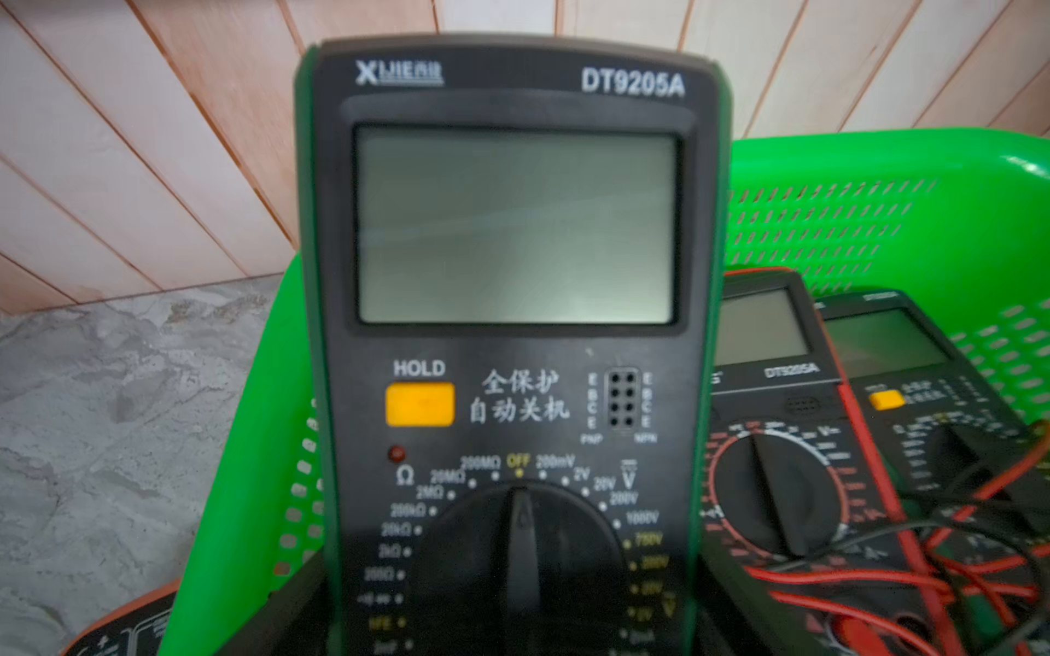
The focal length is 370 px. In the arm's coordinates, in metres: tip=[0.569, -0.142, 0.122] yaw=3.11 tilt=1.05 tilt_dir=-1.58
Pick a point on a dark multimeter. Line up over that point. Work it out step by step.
Dark multimeter: pixel (513, 341)
Going straight down, the gripper lands at: (516, 543)
Gap right in the image ≈ 0.002 m
Gap up in the image ≈ 0.026 m
Image right, in the arm's axes = (cos(yaw), sin(yaw)) = (cos(3.11), sin(3.11)) = (-1.000, 0.032)
Image up, in the arm's axes = (-sin(yaw), cos(yaw)) = (-0.032, -1.000)
Move = gap right · image right + gap up · image up = 0.002 · (-1.000, 0.032) + 0.026 · (-0.032, -1.000) = (-0.003, -0.026) m
Target = tip + move = (0.569, -0.142) + (-0.003, -0.026) = (0.566, -0.168) m
Length of the move = √((-0.003)² + (-0.026)²) = 0.026 m
Lined up to begin with (within 0.02 m)? 0.026 ≥ 0.02, so no
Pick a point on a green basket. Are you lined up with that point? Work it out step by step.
Green basket: pixel (853, 154)
Going straight down, the gripper lands at: (516, 543)
Gap right in the image ≈ 0.159 m
Gap up in the image ≈ 0.151 m
Image right, in the arm's axes = (cos(yaw), sin(yaw)) = (cos(3.11), sin(3.11)) = (-1.000, 0.032)
Image up, in the arm's axes = (-sin(yaw), cos(yaw)) = (-0.032, -1.000)
Move = gap right · image right + gap up · image up = 0.159 · (-1.000, 0.032) + 0.151 · (-0.032, -1.000) = (-0.164, -0.146) m
Target = tip + move = (0.569, -0.142) + (-0.164, -0.146) = (0.405, -0.288) m
Length of the move = √((-0.164)² + (-0.146)²) = 0.220 m
Lined up (within 0.02 m)? 0.220 ≥ 0.02, so no
